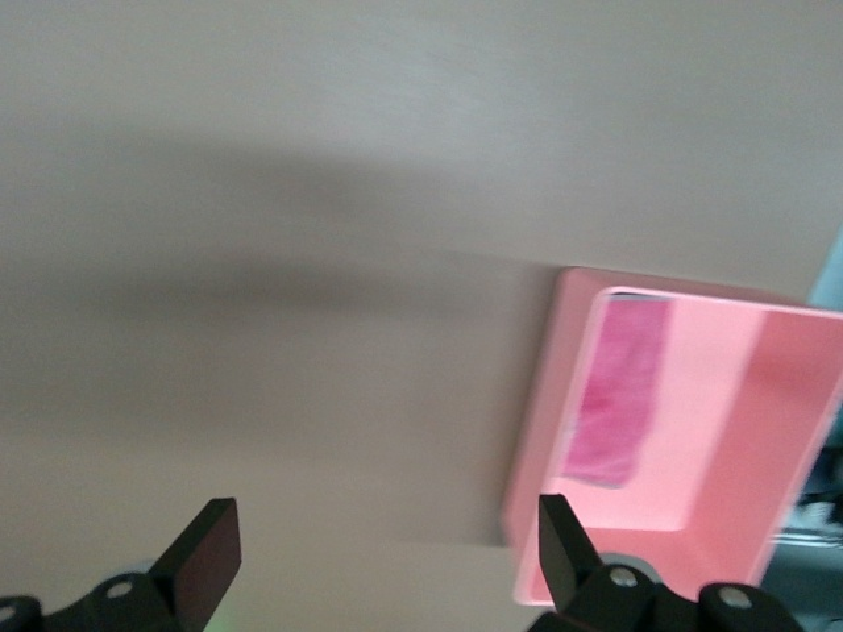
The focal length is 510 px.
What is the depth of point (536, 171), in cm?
44.7
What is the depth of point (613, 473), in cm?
56.1
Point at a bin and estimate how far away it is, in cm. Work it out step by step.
Location: (547, 395)
Edges: (525, 419), (801, 487)
Size in the image = √((801 − 525)² + (487 − 419)²) = 284 px
Physical size ≈ 26.9 cm
Depth = focal length × physical size / size in the image = 510 × 26.9 / 284 = 48.3 cm
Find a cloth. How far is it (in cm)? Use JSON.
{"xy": [617, 395], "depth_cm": 52.6}
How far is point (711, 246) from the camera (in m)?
0.49
